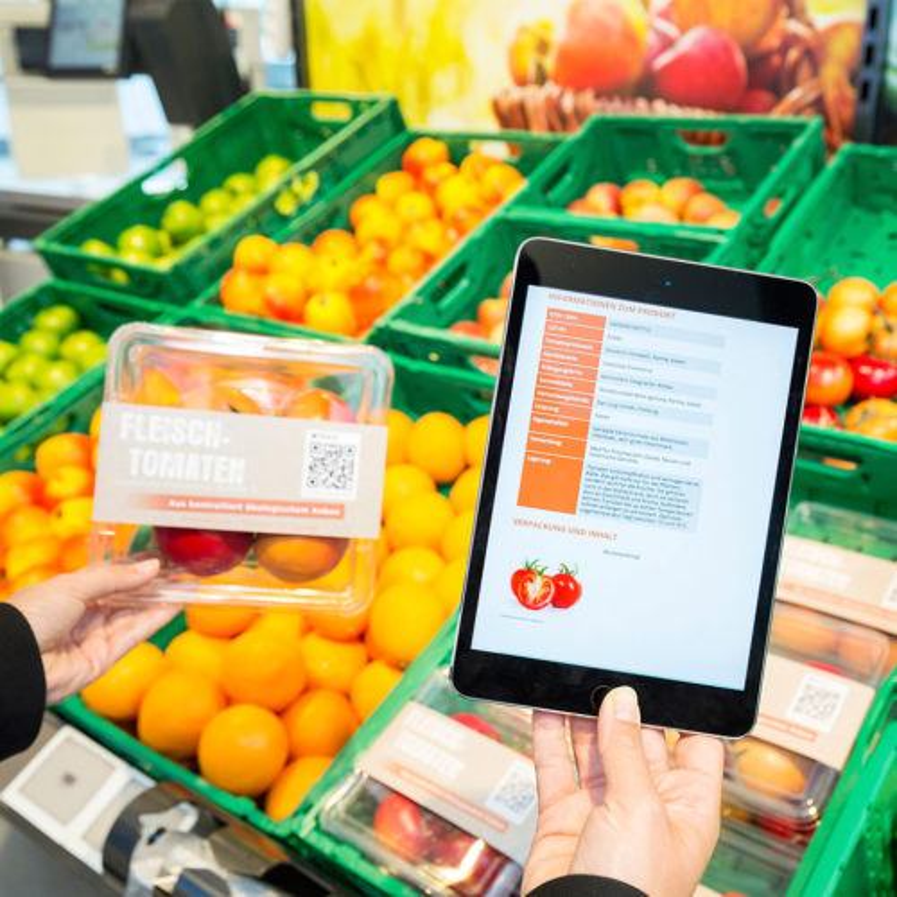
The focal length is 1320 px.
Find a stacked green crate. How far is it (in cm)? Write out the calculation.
Pixel: (209, 167)
Endpoints: (58, 275), (391, 99)
Size in the image = sqrt((391 - 58)^2 + (275 - 99)^2) = 377 px
Real size ≈ 43.8 cm
Distance from the camera = focal length * real size / size in the image = 1320 * 43.8 / 377 = 153.4 cm
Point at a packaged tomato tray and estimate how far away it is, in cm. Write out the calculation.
Pixel: (243, 465)
Endpoints: (106, 390), (375, 537)
Size in the image = sqrt((375 - 106)^2 + (537 - 390)^2) = 307 px
Real size ≈ 17.6 cm
Distance from the camera = focal length * real size / size in the image = 1320 * 17.6 / 307 = 75.7 cm
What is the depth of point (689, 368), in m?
0.683
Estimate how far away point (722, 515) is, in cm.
68.2
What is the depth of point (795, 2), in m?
1.272
